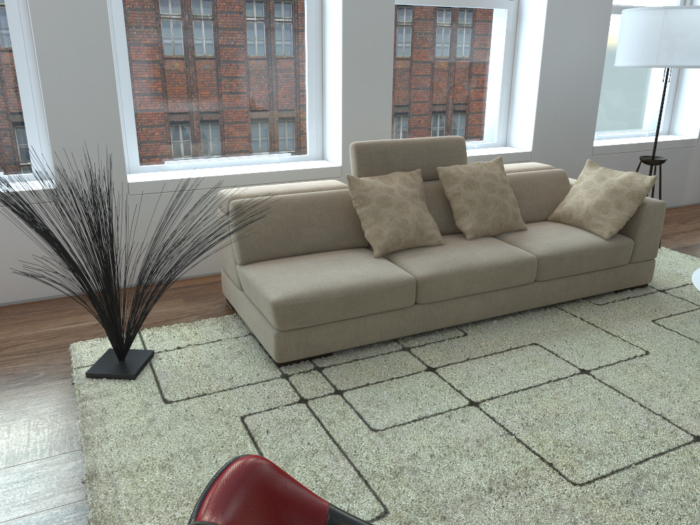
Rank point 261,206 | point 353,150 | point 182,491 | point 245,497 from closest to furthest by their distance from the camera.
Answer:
point 245,497
point 182,491
point 261,206
point 353,150

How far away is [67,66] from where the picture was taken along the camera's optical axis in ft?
11.1

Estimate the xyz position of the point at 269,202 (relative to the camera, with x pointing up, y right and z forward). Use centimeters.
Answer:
(33, -43, 328)

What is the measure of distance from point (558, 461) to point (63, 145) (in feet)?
10.1

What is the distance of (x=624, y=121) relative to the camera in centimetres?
587

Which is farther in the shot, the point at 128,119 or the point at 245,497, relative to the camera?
the point at 128,119

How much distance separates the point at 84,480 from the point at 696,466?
7.19 ft

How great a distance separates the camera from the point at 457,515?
6.46 ft

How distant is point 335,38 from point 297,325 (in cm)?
223

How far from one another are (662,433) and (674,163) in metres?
4.27

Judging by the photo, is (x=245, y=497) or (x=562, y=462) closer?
(x=245, y=497)

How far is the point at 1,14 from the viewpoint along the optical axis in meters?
3.46

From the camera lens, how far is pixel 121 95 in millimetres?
3847

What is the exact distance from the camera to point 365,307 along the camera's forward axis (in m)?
2.95

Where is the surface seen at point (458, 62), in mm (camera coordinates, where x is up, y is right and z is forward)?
(1603, 869, 4860)

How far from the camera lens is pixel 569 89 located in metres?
5.02

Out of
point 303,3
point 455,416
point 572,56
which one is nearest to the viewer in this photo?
point 455,416

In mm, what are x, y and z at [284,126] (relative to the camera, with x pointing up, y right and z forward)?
(982, -477, 4386)

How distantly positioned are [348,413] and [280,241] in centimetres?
110

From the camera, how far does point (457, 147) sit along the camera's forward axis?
380 centimetres

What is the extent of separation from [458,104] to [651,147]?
2.04 metres

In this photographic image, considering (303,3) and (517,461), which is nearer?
(517,461)

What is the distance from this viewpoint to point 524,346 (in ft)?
10.2
